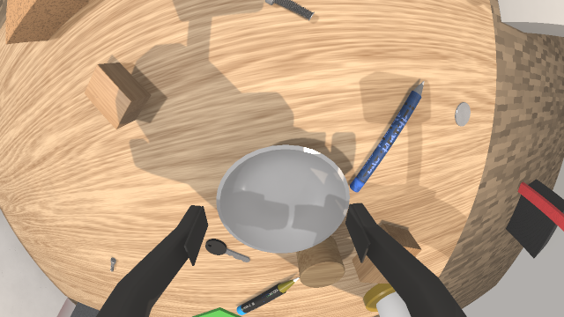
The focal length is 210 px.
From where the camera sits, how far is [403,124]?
0.154 meters

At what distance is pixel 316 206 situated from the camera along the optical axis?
0.186m

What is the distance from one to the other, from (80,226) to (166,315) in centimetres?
24.7

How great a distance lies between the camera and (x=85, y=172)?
0.168m

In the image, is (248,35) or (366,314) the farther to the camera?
(366,314)

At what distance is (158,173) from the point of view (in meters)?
0.172

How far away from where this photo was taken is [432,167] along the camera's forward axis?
7.28 inches

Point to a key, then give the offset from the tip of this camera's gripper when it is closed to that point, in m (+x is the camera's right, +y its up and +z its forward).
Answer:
(222, 249), offset (-0.060, -0.057, 0.062)

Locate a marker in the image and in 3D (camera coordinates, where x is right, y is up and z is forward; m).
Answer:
(265, 297), at (-0.021, -0.183, 0.238)

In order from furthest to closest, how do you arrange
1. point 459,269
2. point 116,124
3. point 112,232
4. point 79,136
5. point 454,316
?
point 459,269 → point 112,232 → point 79,136 → point 116,124 → point 454,316

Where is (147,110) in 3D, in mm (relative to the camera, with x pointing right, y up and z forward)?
(-111, 40, 149)

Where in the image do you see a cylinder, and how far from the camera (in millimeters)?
(321, 264), 173 millimeters

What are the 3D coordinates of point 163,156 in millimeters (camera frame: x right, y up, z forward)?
(-104, 2, 166)

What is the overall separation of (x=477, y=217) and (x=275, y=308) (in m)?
1.940

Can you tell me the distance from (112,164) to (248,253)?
0.174 m

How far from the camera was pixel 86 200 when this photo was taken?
7.20 inches

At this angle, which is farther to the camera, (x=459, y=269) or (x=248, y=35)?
(x=459, y=269)

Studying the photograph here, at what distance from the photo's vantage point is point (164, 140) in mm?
160

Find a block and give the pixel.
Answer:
(116, 93)

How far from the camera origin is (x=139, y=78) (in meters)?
0.138

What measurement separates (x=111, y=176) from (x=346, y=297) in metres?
0.359

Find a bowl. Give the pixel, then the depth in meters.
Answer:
(283,199), 0.184 meters

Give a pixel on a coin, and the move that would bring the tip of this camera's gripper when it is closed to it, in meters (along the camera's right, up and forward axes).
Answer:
(462, 114), offset (0.189, 0.087, 0.013)
